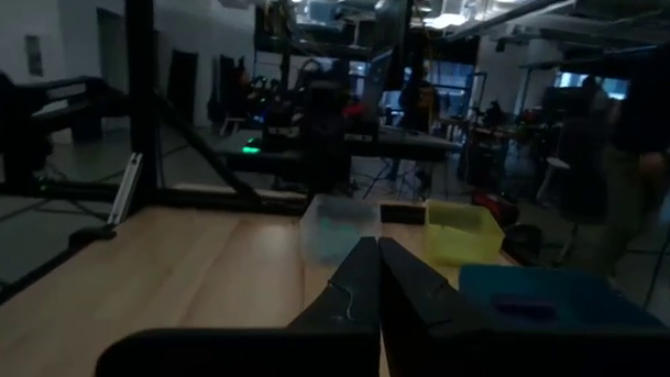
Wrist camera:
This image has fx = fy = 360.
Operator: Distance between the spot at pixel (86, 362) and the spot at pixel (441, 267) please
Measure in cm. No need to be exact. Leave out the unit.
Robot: 49
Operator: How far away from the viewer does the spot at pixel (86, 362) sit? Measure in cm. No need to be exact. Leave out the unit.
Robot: 33
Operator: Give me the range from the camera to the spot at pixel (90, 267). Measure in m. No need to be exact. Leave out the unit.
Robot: 0.49
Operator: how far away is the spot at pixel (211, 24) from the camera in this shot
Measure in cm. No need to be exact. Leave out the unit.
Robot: 535
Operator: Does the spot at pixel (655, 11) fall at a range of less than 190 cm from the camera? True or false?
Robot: false
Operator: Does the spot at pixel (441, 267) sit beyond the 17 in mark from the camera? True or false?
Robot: true
